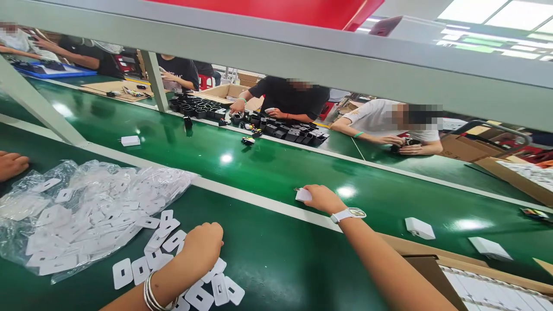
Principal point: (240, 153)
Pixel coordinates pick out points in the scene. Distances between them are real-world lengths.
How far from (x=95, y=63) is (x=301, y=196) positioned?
5.733 feet

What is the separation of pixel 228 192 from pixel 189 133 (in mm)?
504

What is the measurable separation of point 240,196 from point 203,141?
2.061 ft

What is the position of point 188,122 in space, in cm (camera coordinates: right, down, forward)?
(-26.2, -20.5, 71.7)

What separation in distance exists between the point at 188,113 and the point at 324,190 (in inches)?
30.89

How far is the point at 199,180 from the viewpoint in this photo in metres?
0.450

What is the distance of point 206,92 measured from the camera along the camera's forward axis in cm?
126.9

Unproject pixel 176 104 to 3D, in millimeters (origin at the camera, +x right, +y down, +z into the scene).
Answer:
(-376, -381, 842)

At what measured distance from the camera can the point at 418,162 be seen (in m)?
0.809

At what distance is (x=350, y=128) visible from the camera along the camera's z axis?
38.83 inches

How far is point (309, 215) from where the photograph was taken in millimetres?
417

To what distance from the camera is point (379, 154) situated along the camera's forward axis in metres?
0.893

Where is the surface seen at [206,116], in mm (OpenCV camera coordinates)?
(-200, -293, 852)

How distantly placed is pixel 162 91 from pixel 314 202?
0.906m

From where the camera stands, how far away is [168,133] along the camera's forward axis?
101.8 cm

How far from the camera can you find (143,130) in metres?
1.035

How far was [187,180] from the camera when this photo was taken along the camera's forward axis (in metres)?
0.424

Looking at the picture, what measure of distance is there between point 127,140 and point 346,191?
0.889m
